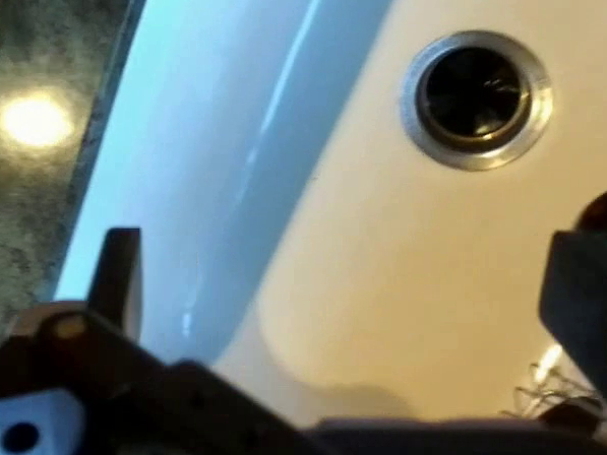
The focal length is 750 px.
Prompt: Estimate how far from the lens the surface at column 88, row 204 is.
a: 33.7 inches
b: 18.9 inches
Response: b: 18.9 inches

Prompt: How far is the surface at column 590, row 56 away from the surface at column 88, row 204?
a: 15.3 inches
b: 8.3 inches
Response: a: 15.3 inches

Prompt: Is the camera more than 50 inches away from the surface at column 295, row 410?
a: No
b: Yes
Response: a: No

